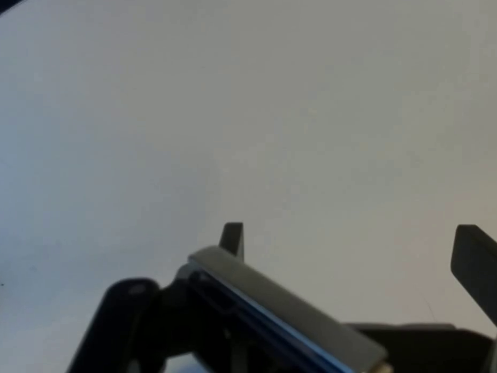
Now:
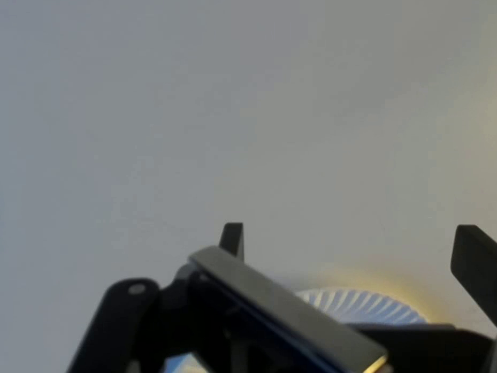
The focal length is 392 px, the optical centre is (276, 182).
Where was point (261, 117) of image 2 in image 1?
[298, 173]
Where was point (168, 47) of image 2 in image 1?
[220, 105]
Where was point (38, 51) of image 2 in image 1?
[125, 106]
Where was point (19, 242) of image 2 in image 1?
[91, 257]
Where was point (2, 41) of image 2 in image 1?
[103, 97]
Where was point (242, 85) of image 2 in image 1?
[281, 141]
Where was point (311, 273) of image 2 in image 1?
hidden
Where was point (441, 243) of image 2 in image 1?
out of view
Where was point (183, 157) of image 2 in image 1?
[223, 203]
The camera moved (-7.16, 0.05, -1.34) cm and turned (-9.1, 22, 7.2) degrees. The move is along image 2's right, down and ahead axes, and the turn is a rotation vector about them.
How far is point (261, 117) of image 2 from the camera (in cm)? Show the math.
Match in image 1: (298, 173)
Lens distortion: small
With the camera's turn undone = (298, 173) rotated by (9.1, -22, -7.2) degrees = (136, 114)
Parallax in x = 136 − 261 = -125 px
Pixels from centre = 136 − 276 = -140 px
Depth = (focal length × move right − pixels from centre × move ahead) / parallax = (392 × (-7.16) − (-140) × (-1.34)) / (-125) = (-2806.72 − 187.6) / (-125) = -2994.32 / (-125) = 24.0 cm
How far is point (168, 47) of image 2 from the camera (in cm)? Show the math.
Match in image 1: (220, 105)
Lens distortion: small
With the camera's turn undone = (220, 105) rotated by (9.1, -22, -7.2) degrees = (25, 40)
Parallax in x = 25 − 168 = -143 px
Pixels from centre = 25 − 276 = -251 px
Depth = (focal length × move right − pixels from centre × move ahead) / parallax = (392 × (-7.16) − (-251) × (-1.34)) / (-143) = (-2806.72 − 336.34) / (-143) = -3143.06 / (-143) = 22.0 cm
